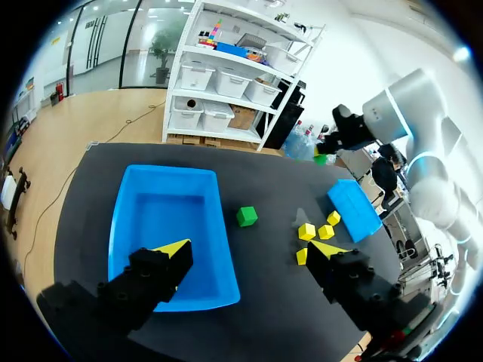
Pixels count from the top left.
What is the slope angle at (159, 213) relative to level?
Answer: ~1°
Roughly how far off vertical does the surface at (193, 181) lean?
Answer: ~4°
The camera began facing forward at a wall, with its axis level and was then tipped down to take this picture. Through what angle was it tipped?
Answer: ~43°
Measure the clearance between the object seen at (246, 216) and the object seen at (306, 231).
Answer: ~5 inches
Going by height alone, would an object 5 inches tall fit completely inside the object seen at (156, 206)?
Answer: no
